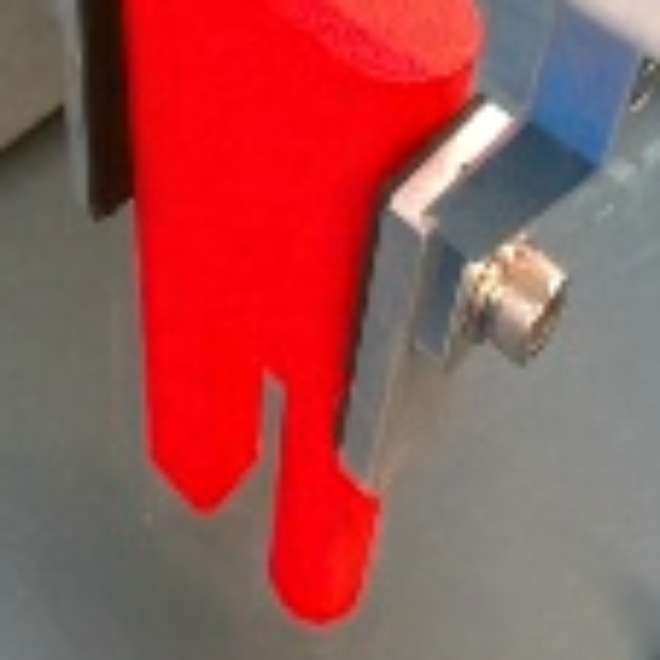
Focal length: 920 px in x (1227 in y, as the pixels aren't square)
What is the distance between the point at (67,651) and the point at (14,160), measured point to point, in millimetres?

Straight line: 127 mm.

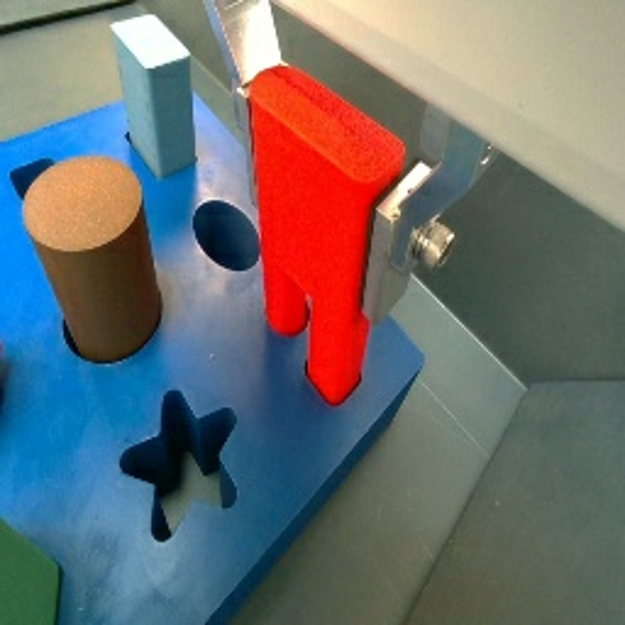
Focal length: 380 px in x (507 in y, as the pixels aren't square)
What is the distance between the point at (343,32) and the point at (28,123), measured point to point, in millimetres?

Straight line: 332 mm.

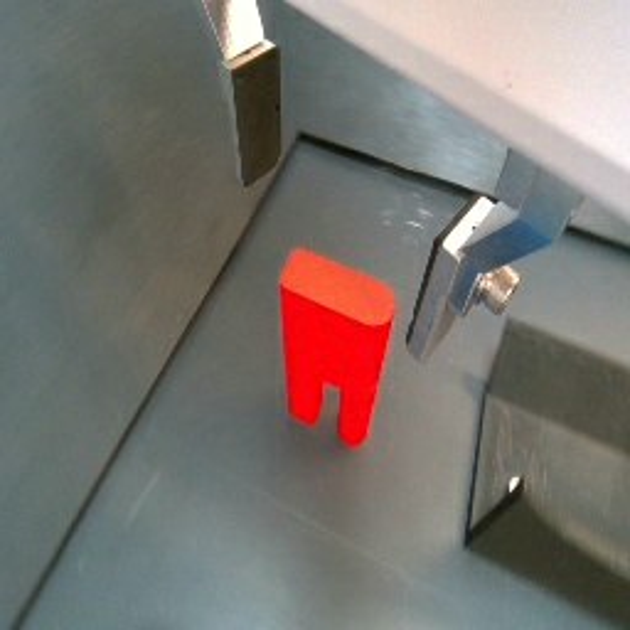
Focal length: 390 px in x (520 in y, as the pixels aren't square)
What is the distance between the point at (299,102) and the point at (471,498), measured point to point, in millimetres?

Straight line: 303 mm.

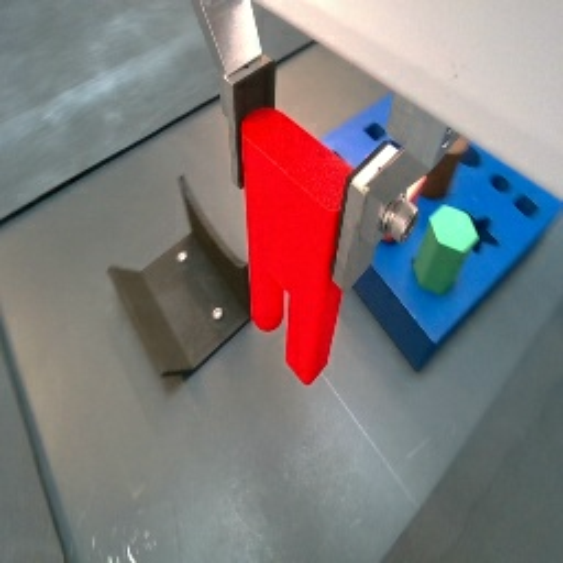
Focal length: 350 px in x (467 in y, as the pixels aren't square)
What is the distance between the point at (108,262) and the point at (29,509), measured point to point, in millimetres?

Straight line: 209 mm.

